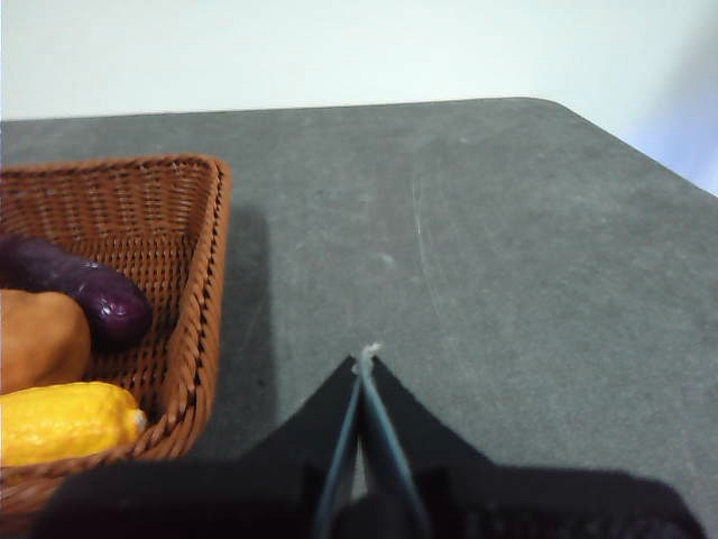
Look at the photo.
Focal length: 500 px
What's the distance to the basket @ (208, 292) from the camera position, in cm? 25.4
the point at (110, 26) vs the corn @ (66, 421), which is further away point at (110, 26)
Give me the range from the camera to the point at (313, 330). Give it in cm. 32.1
